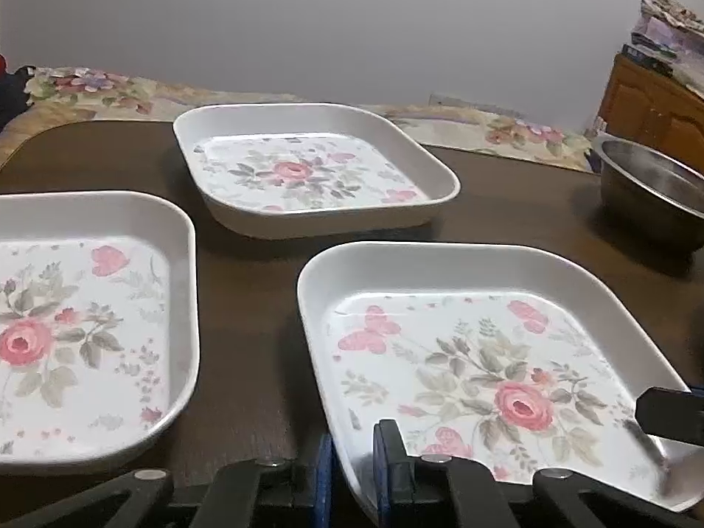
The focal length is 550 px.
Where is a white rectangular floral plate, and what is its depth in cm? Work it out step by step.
Pixel: (279, 170)
Edge pixels: (190, 173), (445, 166)
Apparent span = sqrt((445 - 190)^2 + (173 - 166)^2) = 255 px
Actual span: about 14.8 cm
Depth = focal length * actual span / apparent span = 550 * 14.8 / 255 = 31.9 cm
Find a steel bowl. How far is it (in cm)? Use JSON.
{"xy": [676, 207], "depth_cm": 30.0}
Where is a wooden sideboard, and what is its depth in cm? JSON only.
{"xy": [647, 108], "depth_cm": 178.2}
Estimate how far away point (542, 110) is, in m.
2.105
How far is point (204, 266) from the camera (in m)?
0.235
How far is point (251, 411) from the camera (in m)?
0.178
